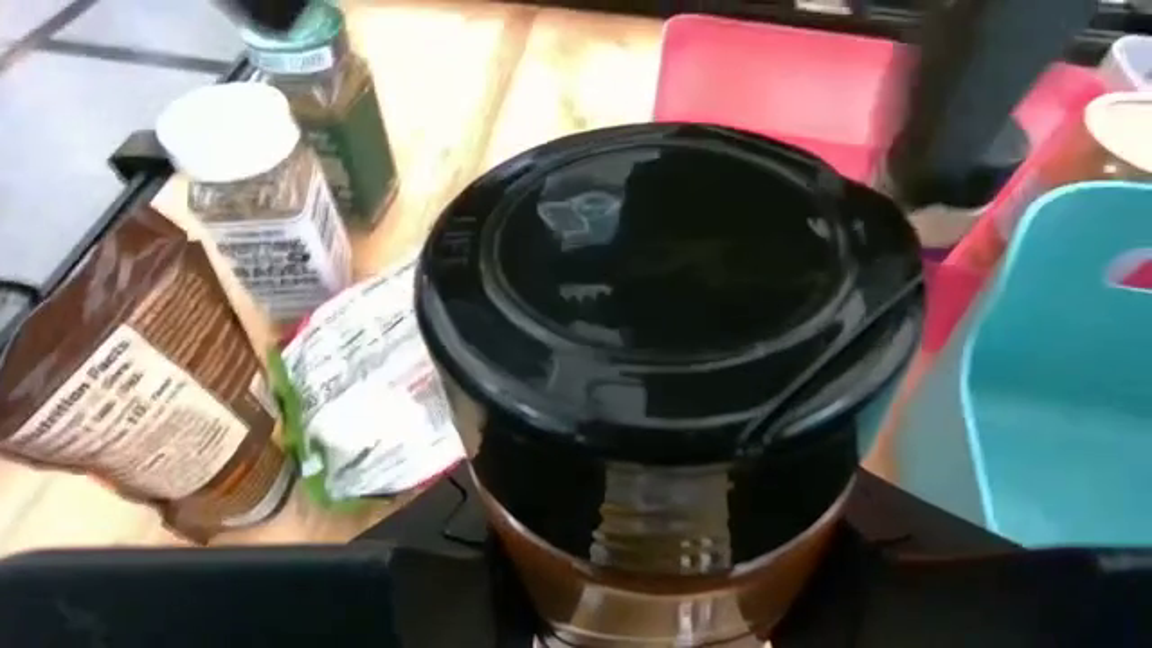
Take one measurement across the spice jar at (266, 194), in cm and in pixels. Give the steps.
Actual size: about 4.9 cm
Opposite edges: (205, 226), (319, 167)
Size in pixels = sqrt((319 - 205)^2 + (226 - 167)^2) = 128 px
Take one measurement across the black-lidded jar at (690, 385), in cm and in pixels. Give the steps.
Actual size: about 3.6 cm
Opposite edges: (447, 385), (893, 385)
Size in pixels = 893 - 447 = 446 px
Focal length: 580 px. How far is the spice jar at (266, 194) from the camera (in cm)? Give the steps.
Distance from the camera = focal length * actual size / size in pixels = 580 * 4.9 / 128 = 22.2 cm
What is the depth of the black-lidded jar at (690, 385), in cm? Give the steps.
Distance from the camera = focal length * actual size / size in pixels = 580 * 3.6 / 446 = 4.7 cm
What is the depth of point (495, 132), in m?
0.387
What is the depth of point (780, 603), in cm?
6.5
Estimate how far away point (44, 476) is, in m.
0.241
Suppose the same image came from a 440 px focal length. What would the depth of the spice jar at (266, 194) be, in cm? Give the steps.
Distance from the camera = focal length * actual size / size in pixels = 440 * 4.9 / 128 = 16.8 cm
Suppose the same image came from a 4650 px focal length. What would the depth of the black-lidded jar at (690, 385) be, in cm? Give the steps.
Distance from the camera = focal length * actual size / size in pixels = 4650 * 3.6 / 446 = 37.5 cm
